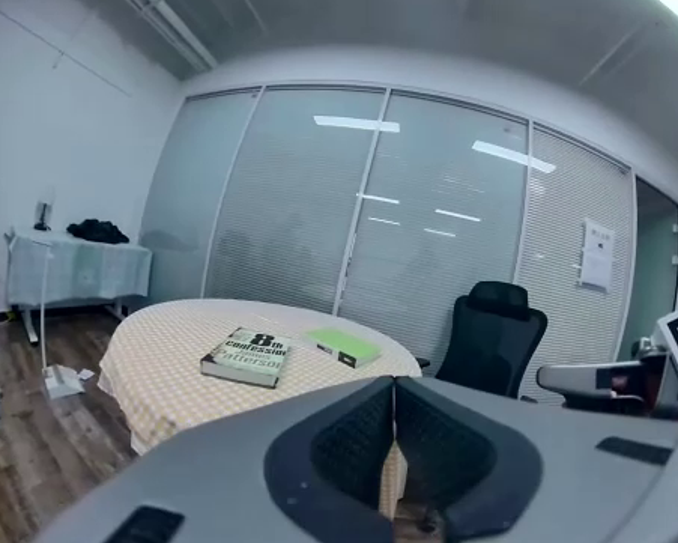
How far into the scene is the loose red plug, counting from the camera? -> I can't spot any loose red plug.
i need the depth for the spot at pixel 349,297 -> 144.6 cm.
